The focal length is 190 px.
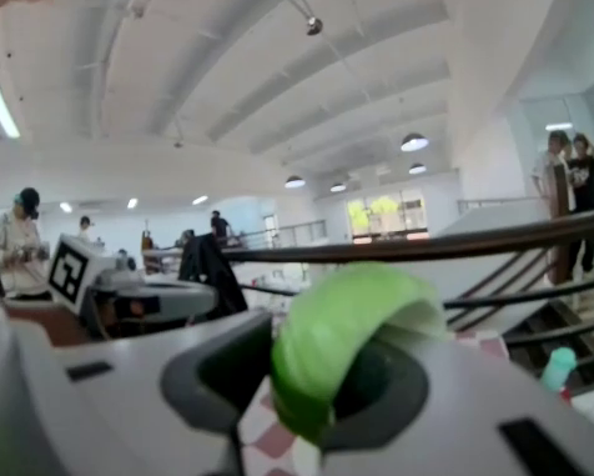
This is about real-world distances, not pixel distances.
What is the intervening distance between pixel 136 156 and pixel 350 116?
5.475 m

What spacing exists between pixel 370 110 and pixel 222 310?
17.076ft

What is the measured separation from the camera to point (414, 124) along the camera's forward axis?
431.9 centimetres

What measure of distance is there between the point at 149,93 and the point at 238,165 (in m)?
3.237

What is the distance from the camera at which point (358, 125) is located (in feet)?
15.501

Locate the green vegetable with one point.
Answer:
[337, 340]

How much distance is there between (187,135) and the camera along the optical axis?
407.4 cm

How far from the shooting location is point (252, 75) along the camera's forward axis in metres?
2.641

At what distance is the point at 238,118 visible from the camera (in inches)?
148.31

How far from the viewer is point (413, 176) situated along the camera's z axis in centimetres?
594.1

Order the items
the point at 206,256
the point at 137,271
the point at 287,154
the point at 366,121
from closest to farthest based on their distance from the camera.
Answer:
the point at 137,271
the point at 206,256
the point at 366,121
the point at 287,154

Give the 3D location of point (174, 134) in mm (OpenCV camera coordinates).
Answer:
(-3035, -2510, 3715)

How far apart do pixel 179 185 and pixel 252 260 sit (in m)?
4.645

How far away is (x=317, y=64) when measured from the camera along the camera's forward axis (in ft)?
8.202

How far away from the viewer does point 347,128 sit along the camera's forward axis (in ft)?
15.811

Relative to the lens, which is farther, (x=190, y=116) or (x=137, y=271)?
(x=190, y=116)

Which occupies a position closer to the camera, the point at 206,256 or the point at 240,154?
the point at 206,256

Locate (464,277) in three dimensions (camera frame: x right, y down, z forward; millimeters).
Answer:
(1616, 413, 1466)
